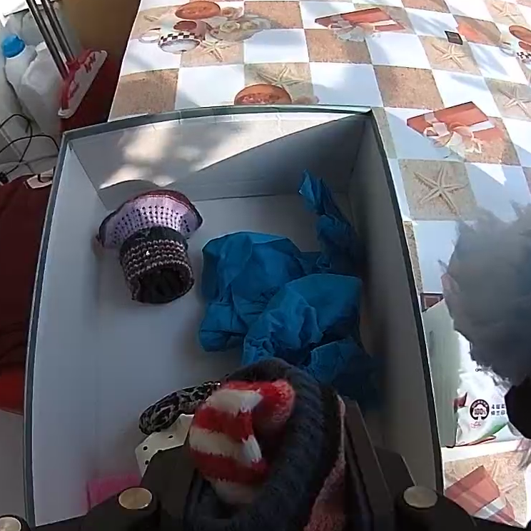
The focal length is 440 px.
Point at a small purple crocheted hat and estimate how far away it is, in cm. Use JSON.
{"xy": [151, 254], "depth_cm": 26.9}
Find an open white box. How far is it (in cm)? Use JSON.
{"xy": [51, 318], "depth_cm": 22.7}
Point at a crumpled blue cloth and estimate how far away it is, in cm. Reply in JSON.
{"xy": [287, 304], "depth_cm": 25.3}
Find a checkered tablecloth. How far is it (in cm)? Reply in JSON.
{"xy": [358, 33], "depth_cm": 41.3}
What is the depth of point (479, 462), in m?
0.28
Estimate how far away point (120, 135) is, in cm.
26.1
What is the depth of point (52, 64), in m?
0.83
